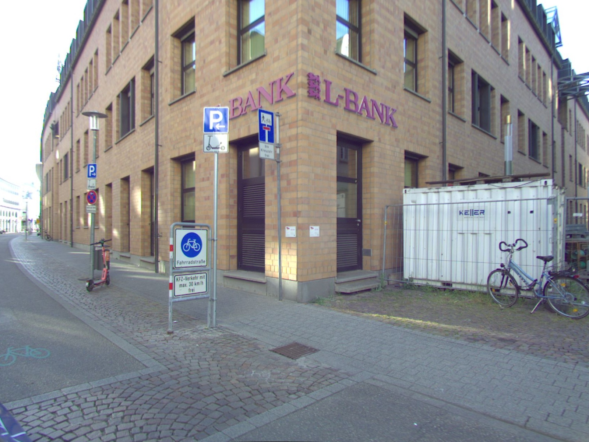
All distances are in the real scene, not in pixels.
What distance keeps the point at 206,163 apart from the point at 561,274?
26.1ft

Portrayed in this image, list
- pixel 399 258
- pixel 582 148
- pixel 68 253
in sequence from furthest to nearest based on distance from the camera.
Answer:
pixel 582 148 → pixel 68 253 → pixel 399 258

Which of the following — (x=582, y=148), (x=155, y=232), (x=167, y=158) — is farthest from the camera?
(x=582, y=148)

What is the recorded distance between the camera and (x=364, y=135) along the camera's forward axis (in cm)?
890

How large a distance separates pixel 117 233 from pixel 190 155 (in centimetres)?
771

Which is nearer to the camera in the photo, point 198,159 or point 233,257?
point 233,257

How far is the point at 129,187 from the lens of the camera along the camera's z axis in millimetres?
16092

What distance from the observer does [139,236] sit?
13704mm

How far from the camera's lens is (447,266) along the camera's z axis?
8.49 meters

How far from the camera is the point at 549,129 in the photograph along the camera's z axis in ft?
82.8

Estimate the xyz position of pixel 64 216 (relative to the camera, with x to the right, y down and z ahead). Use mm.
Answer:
(-19083, -408, 29759)

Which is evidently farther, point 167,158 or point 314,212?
point 167,158

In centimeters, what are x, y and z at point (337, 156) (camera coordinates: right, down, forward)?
(94, -137, 806)

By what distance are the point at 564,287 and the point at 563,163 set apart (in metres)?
28.9

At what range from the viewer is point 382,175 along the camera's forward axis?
30.6ft

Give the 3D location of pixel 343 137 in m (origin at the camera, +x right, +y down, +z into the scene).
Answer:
(1.16, -1.94, 8.82)

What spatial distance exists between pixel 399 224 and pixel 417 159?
2.68m

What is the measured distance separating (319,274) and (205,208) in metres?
3.96

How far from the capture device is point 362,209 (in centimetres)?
936

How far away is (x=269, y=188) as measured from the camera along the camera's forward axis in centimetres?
790

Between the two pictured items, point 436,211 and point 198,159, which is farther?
point 198,159

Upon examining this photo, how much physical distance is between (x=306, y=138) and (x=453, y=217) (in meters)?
3.80

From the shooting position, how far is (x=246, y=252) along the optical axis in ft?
30.0
